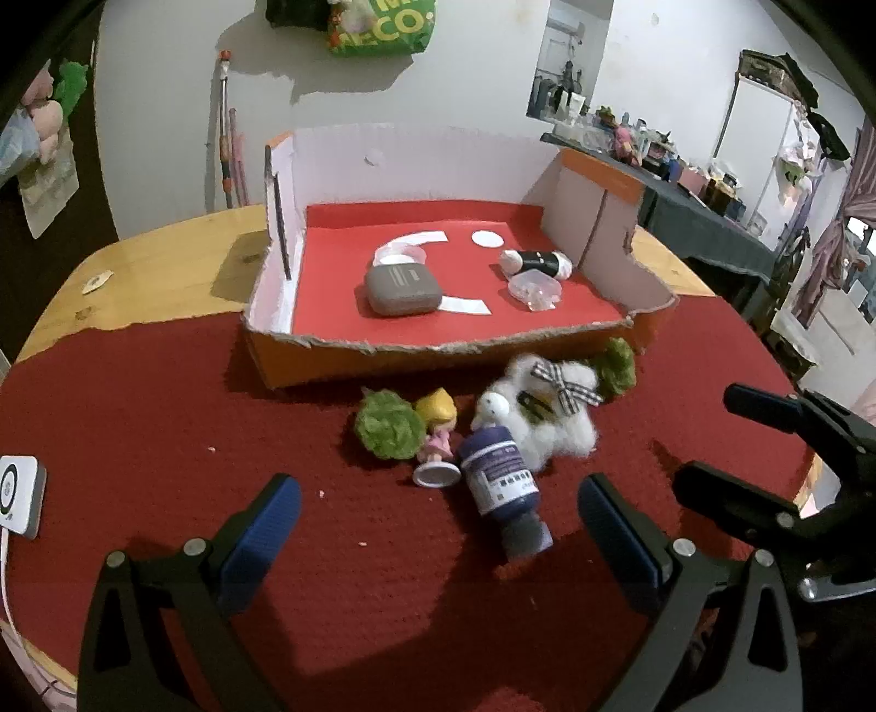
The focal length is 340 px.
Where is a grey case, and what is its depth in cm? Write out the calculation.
Location: (399, 290)
Opposite edges: (366, 292), (440, 287)
Apparent size = sqrt((440 - 366)^2 + (292 - 287)^2) = 74 px
Real size ≈ 4.9 cm
Distance = focal length * real size / apparent size = 340 * 4.9 / 74 = 22.5 cm
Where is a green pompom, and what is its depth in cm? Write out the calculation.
Location: (390, 429)
Opposite edges: (360, 406), (419, 448)
Apparent size = sqrt((419 - 360)^2 + (448 - 406)^2) = 72 px
Real size ≈ 3.2 cm
Distance = focal length * real size / apparent size = 340 * 3.2 / 72 = 15.1 cm
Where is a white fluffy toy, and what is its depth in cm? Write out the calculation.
Location: (567, 386)
Opposite edges: (477, 403), (592, 423)
Apparent size = sqrt((592 - 477)^2 + (423 - 403)^2) = 117 px
Real size ≈ 5.7 cm
Distance = focal length * real size / apparent size = 340 * 5.7 / 117 = 16.6 cm
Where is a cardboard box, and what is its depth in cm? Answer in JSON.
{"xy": [345, 191], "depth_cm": 27.6}
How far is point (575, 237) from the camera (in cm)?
30.2
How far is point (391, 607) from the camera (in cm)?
11.3
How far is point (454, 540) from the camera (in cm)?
13.6
